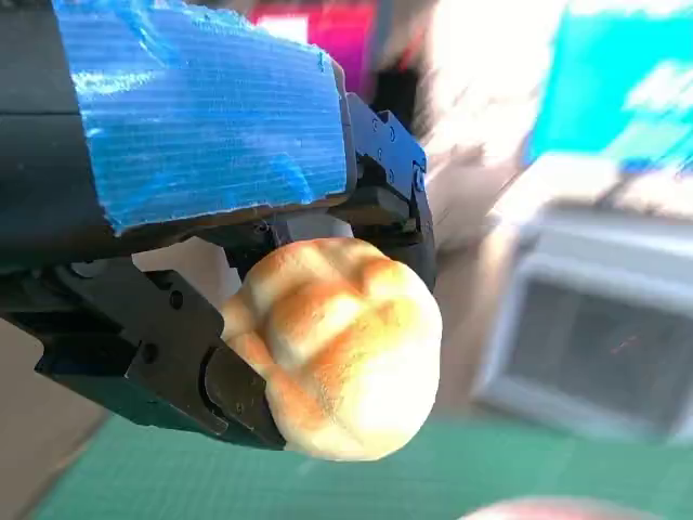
- the spot at pixel (108,452) depth value (meters): 0.338
- the spot at pixel (588,451) z distance from camera (meters): 0.390
- the spot at pixel (430,486) ↔ the spot at pixel (446,494) distance (meters): 0.013
- distance from the spot at pixel (652,444) to the spot at pixel (588,451) (meters): 0.072
